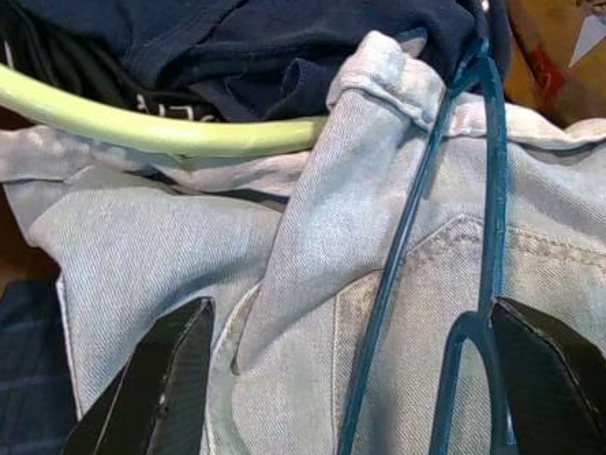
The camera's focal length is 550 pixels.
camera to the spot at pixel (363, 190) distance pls 0.199 meters
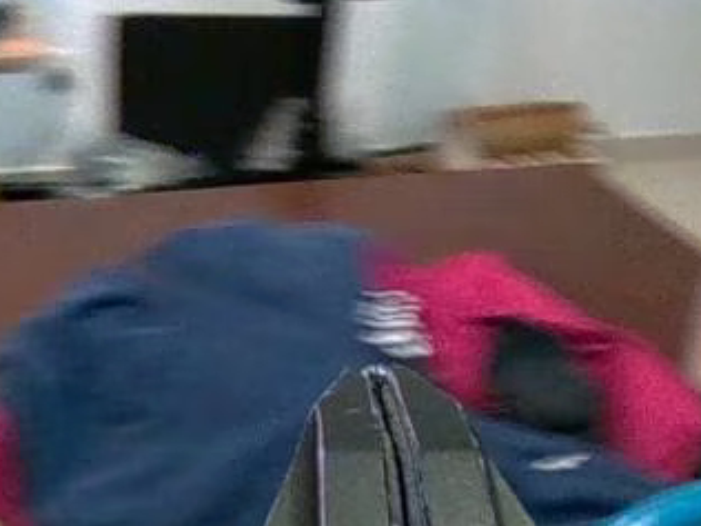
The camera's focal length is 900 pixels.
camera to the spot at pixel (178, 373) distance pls 0.382 meters
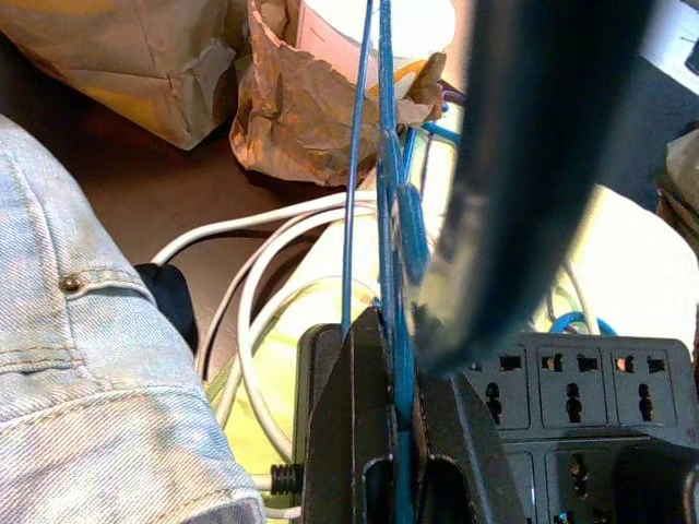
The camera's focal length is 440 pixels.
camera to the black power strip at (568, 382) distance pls 0.173 meters
